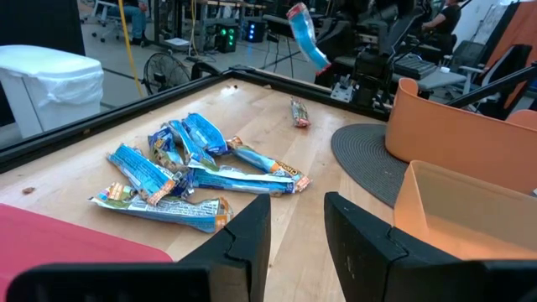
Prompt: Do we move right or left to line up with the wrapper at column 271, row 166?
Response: Left.

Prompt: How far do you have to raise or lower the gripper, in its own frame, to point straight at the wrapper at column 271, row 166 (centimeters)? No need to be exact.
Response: 8 centimeters down.

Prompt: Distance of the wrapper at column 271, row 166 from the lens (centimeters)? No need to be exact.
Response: 36 centimeters.

